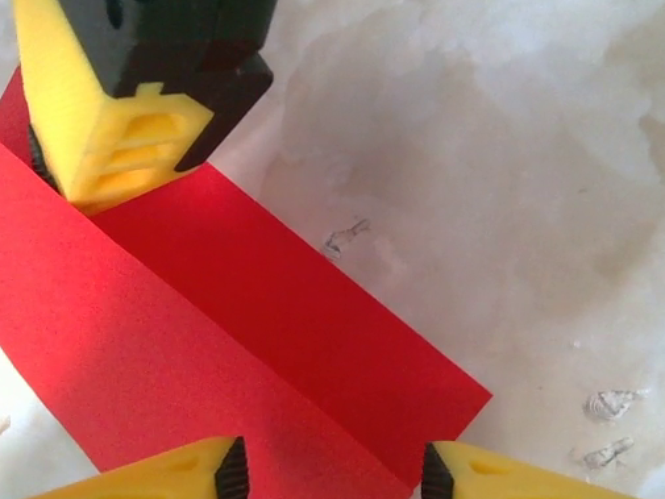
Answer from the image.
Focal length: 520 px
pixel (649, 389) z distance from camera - 10.4 cm.
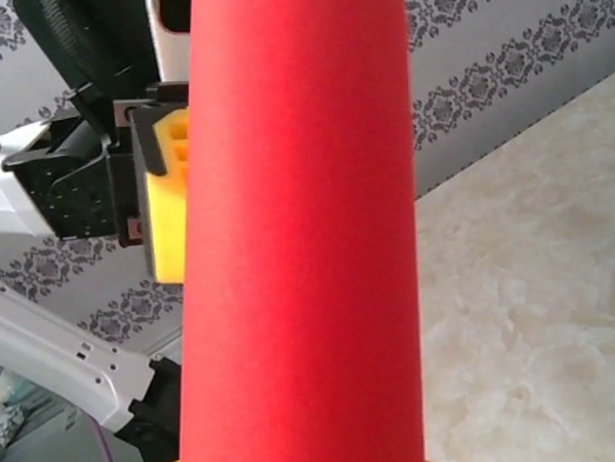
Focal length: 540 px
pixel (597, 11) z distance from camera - 79.7 cm.
